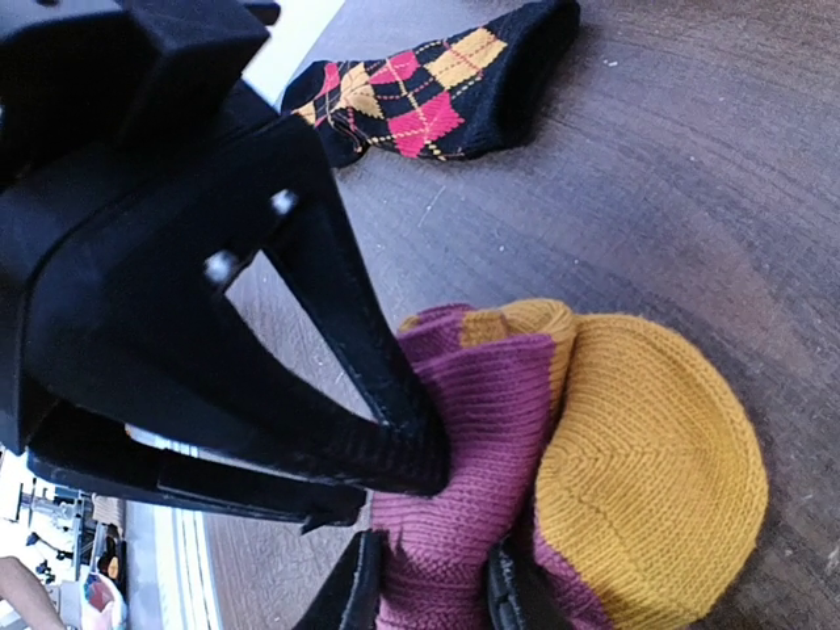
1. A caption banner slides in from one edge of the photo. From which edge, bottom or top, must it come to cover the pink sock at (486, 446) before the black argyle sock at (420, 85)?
Bottom.
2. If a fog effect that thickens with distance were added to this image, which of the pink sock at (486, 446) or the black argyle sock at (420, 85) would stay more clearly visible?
The pink sock.
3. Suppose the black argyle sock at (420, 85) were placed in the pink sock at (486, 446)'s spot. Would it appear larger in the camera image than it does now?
Yes.
